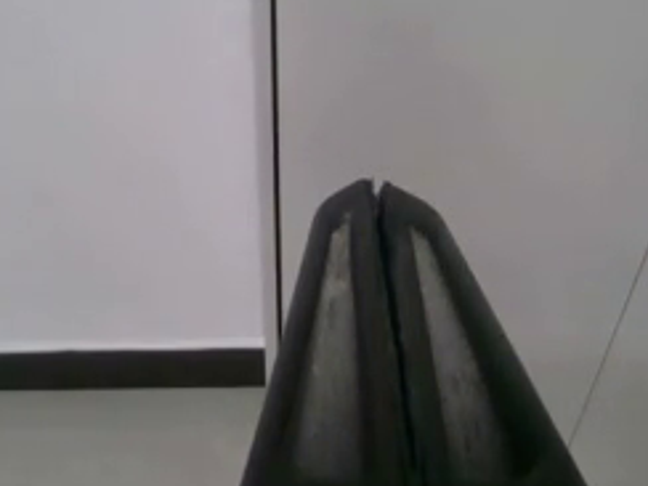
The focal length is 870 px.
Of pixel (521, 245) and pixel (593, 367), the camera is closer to pixel (521, 245).
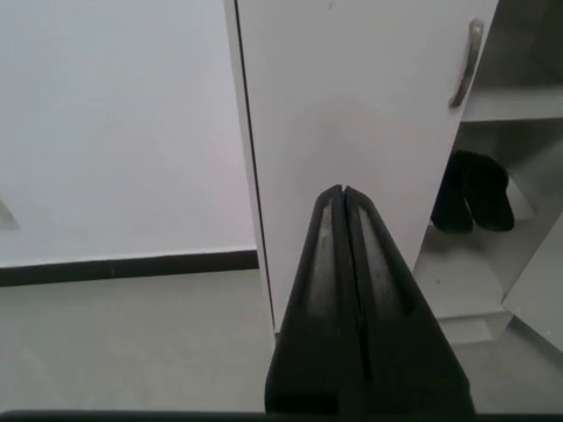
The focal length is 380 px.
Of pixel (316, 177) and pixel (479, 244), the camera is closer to pixel (316, 177).
